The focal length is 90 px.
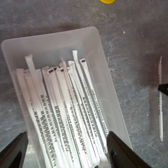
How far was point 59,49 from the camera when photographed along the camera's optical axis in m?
0.210

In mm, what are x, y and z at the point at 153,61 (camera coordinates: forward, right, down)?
(373, 230, -74)

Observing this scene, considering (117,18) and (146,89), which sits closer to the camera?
(117,18)

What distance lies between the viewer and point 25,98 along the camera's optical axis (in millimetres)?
159

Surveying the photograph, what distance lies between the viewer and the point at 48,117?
0.179 meters

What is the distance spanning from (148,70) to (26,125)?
39.1cm

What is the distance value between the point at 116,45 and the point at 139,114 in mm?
202

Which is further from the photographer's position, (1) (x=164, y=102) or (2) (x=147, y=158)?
(1) (x=164, y=102)

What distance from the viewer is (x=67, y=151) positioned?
0.194 meters

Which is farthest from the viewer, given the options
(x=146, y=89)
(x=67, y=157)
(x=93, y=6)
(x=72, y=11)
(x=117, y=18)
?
(x=146, y=89)

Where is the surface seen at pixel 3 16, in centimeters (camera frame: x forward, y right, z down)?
(16.4, -16.3, -13.0)

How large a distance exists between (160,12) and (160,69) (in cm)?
21.4

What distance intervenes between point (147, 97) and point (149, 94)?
0.016 meters

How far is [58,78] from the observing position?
0.195 meters

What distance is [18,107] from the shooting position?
6.49 inches

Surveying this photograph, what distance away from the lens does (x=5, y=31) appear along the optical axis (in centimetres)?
16.3

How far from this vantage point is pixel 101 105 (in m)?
0.250
